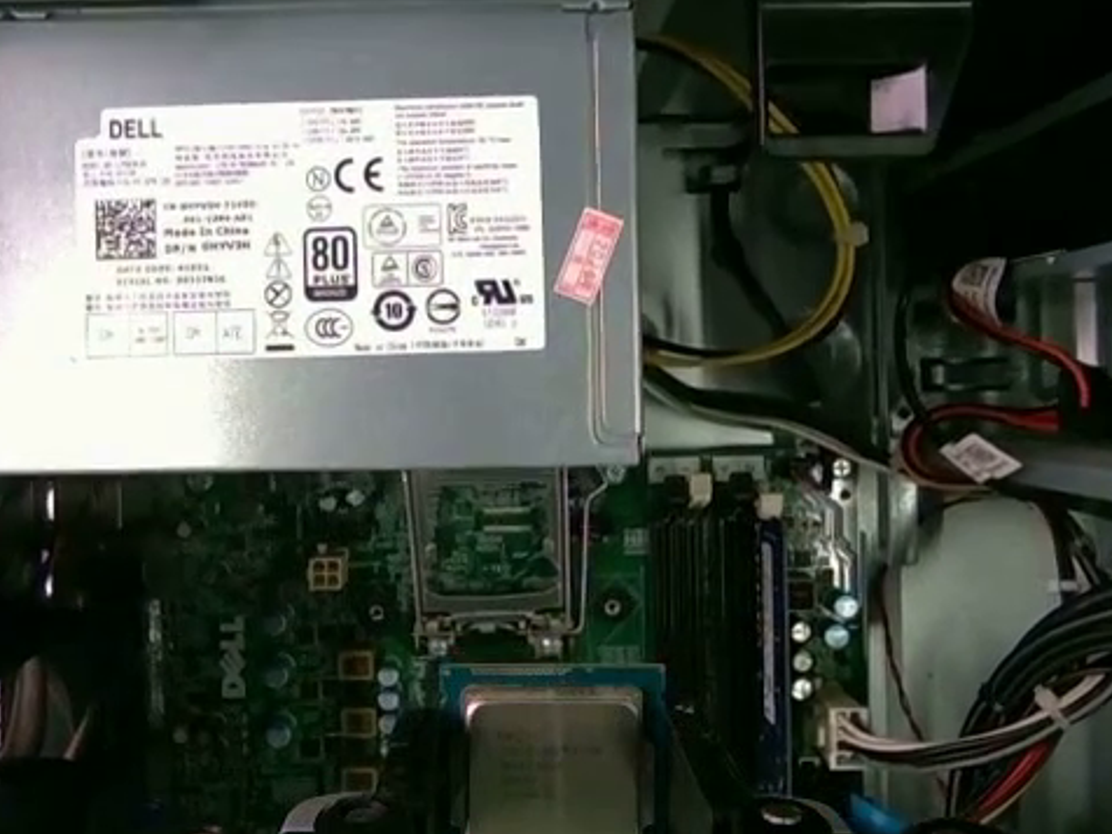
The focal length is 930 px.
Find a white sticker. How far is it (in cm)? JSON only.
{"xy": [332, 227], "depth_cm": 15.4}
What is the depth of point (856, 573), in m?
0.30
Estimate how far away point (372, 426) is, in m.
0.15
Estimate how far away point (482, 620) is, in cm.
29.2
